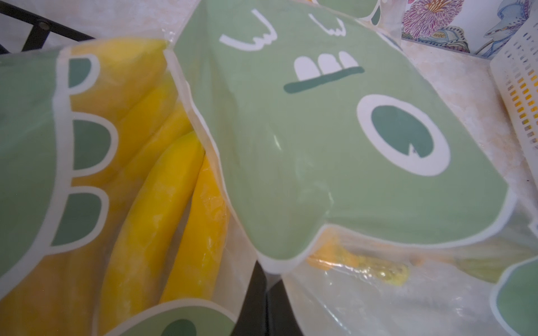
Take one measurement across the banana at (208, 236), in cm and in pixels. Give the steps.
Real span ≈ 3.2 cm
Edges: (184, 229), (225, 242)
Apparent span = √((225 − 184)² + (242 − 229)²) = 43 px
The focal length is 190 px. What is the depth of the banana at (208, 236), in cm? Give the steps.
Depth = focal length × real span ÷ apparent span = 190 × 3.2 ÷ 43 = 14.1 cm
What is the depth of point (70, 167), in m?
0.081
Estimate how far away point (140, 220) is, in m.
0.132
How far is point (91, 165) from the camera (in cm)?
8.7
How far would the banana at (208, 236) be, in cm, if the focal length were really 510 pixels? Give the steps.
Depth = focal length × real span ÷ apparent span = 510 × 3.2 ÷ 43 = 38.0 cm
